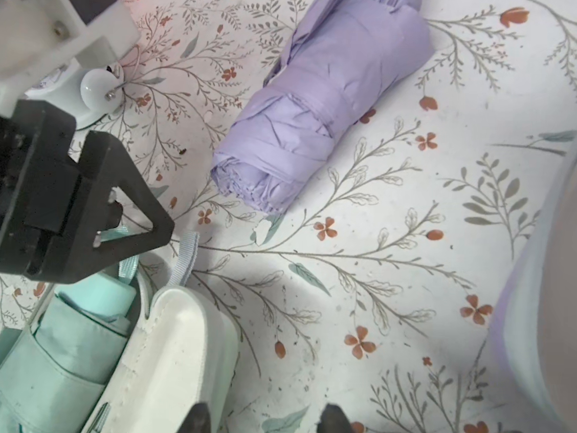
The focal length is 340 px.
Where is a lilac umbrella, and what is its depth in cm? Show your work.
Location: (359, 43)
Edges: (282, 49), (358, 118)
Size in pixels = √((358 - 282)² + (118 - 49)²) = 103 px
Actual size ≈ 6.4 cm
Distance from the camera = focal length · actual size / size in pixels = 340 · 6.4 / 103 = 21.1 cm
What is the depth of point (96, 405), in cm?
18.9
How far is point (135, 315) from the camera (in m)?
0.211
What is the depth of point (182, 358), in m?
0.174
